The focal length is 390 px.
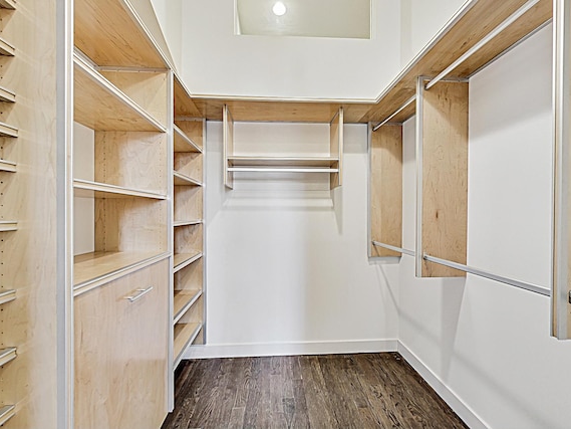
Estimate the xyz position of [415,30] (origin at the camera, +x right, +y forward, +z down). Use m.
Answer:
(0.96, 2.90, -1.35)

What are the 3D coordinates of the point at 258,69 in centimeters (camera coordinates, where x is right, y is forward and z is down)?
(-21, 305, -112)

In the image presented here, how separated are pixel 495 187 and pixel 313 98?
4.17 ft

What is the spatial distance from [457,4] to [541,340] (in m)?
1.86

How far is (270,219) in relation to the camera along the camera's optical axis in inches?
125

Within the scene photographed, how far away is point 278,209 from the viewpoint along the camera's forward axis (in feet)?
10.4

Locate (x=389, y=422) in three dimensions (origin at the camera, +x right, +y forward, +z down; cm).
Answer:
(58, 220, 116)

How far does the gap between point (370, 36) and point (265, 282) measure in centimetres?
214

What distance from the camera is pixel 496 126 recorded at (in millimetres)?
1914

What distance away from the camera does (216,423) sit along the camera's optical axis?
220cm

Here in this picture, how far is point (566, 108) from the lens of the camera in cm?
105

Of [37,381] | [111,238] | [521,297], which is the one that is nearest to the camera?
[37,381]

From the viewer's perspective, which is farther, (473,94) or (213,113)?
(213,113)

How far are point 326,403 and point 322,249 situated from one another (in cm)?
119

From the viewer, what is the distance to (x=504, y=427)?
1.85m

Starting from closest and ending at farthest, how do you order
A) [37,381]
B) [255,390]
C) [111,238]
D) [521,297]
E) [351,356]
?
[37,381]
[521,297]
[111,238]
[255,390]
[351,356]

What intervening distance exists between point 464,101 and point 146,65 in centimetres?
170

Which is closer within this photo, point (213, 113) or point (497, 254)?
point (497, 254)

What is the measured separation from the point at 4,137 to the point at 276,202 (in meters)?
2.25

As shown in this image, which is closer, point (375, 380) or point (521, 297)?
point (521, 297)

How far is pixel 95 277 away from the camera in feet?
4.18

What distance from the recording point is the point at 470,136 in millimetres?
2147

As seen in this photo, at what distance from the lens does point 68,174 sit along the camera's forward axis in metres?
1.05
